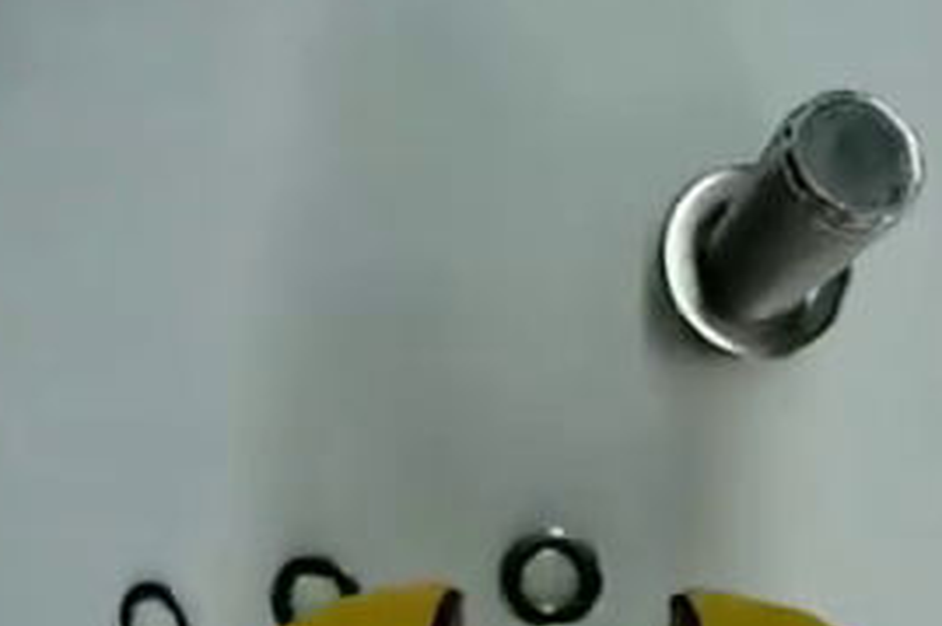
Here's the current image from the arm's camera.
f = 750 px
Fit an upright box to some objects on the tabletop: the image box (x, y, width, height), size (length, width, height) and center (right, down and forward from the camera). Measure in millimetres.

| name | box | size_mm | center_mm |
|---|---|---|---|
| metal bolt | [662, 91, 262, 266] | [35, 25, 65] | [45, -11, 110] |

